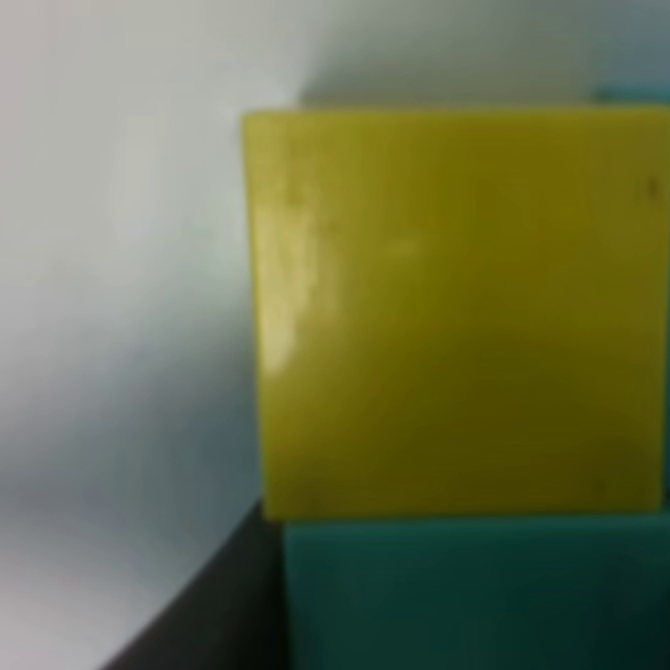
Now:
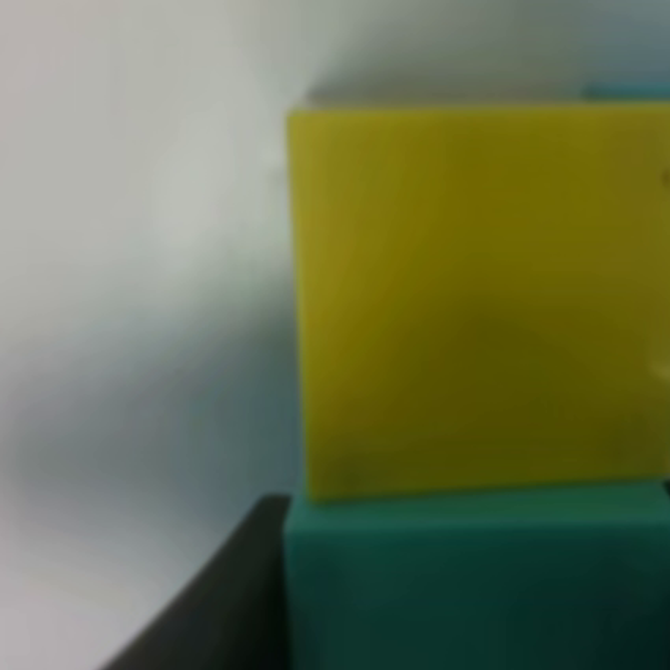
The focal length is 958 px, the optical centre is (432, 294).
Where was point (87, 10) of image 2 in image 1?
out of view
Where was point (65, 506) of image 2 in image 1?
[15, 502]
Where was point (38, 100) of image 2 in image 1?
out of view
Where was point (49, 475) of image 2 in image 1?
out of view
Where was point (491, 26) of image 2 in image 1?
out of view
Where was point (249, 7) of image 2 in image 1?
out of view
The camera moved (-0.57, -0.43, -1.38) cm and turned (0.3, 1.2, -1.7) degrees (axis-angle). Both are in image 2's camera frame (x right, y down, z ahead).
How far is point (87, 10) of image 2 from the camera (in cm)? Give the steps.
Match in image 1: out of view, so can't triangulate
Estimated depth ≈ 13.3 cm
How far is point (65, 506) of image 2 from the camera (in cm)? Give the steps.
Match in image 1: (15, 502)
Lens distortion: small
Without the rotation = (15, 502) rotated by (-0.3, -1.2, 1.7) degrees = (-16, 496)
Parallax in x = -16 − 65 = -81 px
Pixels from centre = -16 − 432 = -448 px
Depth = (focal length × move right − pixels from centre × move ahead) ÷ parallax = (958 × (-0.57) − (-448) × (-1.38)) ÷ (-81) = (-546.06 − 618.24) ÷ (-81) = -1164.3 ÷ (-81) = 14.4 cm
